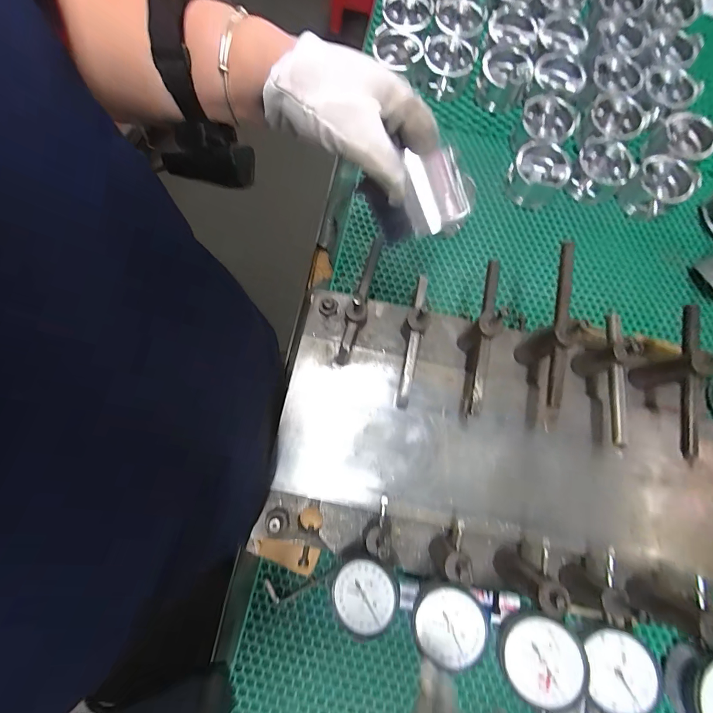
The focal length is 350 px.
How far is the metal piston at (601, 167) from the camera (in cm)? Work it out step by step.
Endpoints: (572, 171), (637, 171)
Physical span ≈ 9.8 cm
Apparent span = 637 - 572 = 65 px
Depth = focal length × physical span / apparent span = 350 × 9.8 / 65 = 52.8 cm
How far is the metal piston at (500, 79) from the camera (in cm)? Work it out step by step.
Endpoints: (502, 45), (502, 113)
Physical span ≈ 10.9 cm
Apparent span = 113 - 45 = 68 px
Depth = focal length × physical span / apparent span = 350 × 10.9 / 68 = 56.1 cm
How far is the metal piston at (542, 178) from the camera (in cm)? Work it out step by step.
Endpoints: (532, 140), (532, 208)
Physical span ≈ 10.3 cm
Apparent span = 208 - 140 = 68 px
Depth = focal length × physical span / apparent span = 350 × 10.3 / 68 = 53.0 cm
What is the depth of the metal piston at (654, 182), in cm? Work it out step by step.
Endpoints: (620, 206), (695, 165)
Physical span ≈ 12.7 cm
Apparent span = √((695 - 620)² + (206 - 165)²) = 85 px
Depth = focal length × physical span / apparent span = 350 × 12.7 / 85 = 52.3 cm
